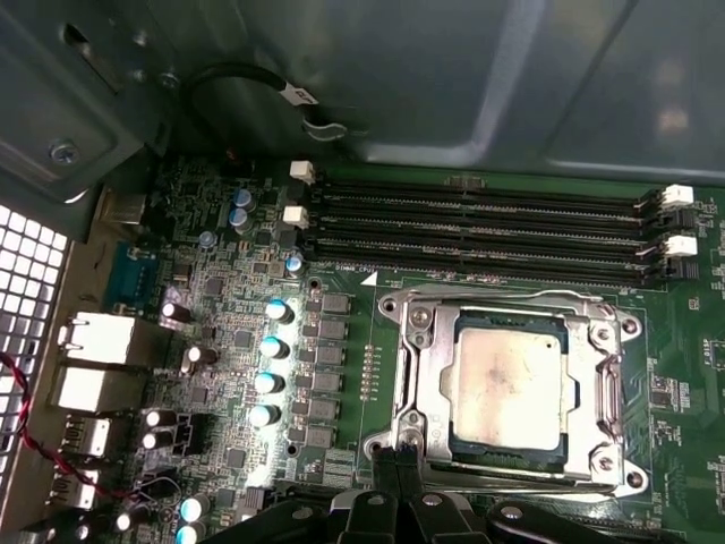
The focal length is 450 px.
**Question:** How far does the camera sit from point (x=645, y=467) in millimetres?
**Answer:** 163

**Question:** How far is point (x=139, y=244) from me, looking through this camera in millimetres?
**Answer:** 194

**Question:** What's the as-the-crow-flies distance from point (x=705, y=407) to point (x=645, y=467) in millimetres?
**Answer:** 33

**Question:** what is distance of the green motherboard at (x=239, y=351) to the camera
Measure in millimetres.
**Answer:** 184

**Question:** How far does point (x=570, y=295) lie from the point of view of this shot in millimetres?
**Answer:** 177

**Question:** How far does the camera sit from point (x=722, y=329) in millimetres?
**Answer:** 172

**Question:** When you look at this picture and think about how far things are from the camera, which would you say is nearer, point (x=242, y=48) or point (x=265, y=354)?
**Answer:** point (x=242, y=48)

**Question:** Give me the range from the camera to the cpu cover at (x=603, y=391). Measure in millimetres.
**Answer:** 165

